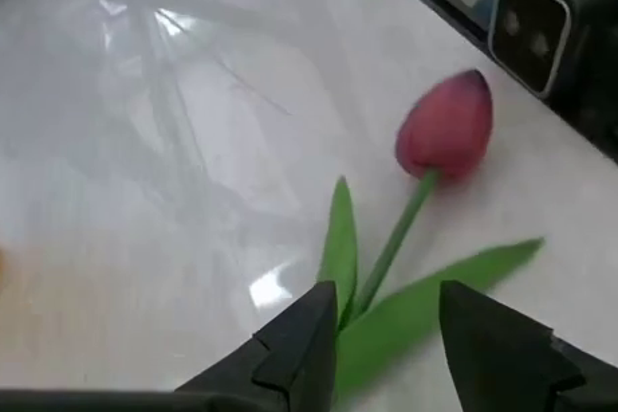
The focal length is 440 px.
Which way must you shift to be aligned with the bloom @ x=445, y=121: left or right?
right
Up or down relative to the camera picture to get the arm pointing at the bloom @ x=445, y=121?
up
If I'm looking through this camera, how far away is the bloom @ x=445, y=121?
0.164 metres
